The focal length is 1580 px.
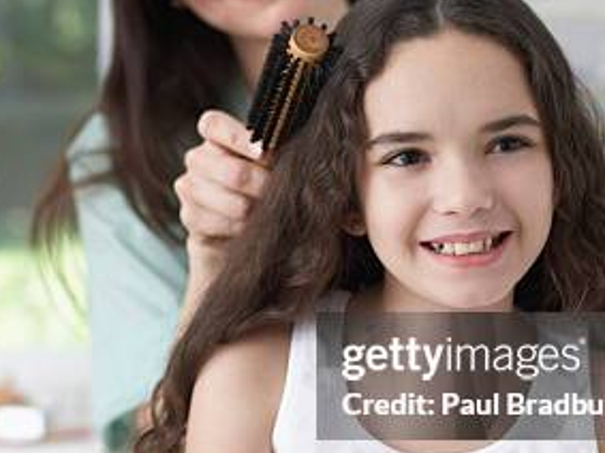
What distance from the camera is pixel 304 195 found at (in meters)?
1.04

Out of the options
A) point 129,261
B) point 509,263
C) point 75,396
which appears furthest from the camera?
point 75,396

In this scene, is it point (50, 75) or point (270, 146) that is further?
point (50, 75)

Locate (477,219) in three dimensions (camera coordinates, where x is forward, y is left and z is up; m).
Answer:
(0.96, -0.11, 0.00)

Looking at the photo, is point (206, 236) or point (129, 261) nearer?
point (206, 236)

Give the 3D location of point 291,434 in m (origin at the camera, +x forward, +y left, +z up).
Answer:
(1.05, 0.01, -0.14)

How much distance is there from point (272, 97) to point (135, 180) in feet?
1.52

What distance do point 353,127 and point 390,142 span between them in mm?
29

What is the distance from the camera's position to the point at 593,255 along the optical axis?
1.03 meters

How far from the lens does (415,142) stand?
0.98m

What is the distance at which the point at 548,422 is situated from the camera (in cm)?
102

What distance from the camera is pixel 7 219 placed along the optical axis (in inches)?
105

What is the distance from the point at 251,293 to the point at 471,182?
0.19 meters

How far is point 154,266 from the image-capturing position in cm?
144

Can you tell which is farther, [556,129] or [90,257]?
[90,257]

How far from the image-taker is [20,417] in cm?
231

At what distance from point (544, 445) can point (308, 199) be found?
22 cm

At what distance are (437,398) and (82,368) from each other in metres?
1.68

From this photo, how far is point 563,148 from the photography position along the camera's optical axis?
100 centimetres

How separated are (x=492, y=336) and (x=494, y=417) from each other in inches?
2.0

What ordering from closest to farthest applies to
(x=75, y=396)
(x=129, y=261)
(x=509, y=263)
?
(x=509, y=263)
(x=129, y=261)
(x=75, y=396)

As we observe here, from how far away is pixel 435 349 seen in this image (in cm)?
98

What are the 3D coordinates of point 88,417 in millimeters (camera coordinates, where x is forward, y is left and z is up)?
(2541, 346, -310)
